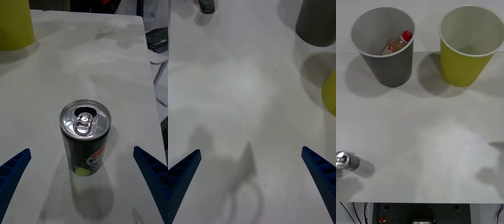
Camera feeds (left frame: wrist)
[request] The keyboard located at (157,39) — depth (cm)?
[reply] 92.4 cm.
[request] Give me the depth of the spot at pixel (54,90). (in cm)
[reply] 33.0 cm.
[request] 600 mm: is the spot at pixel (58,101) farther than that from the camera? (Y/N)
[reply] N.
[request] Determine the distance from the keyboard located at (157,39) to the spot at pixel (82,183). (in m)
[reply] 1.072 m.
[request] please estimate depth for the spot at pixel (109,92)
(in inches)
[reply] 12.8 in.
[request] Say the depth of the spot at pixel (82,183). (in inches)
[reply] 7.5 in.
